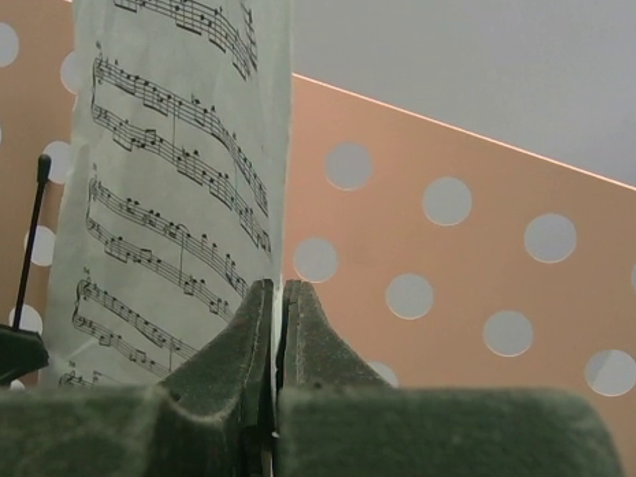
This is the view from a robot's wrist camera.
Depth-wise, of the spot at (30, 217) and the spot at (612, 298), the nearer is the spot at (612, 298).
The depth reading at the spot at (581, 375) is 22 cm.
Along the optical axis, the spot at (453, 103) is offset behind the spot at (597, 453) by 62 cm.
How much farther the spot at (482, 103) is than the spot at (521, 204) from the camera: 44 cm.
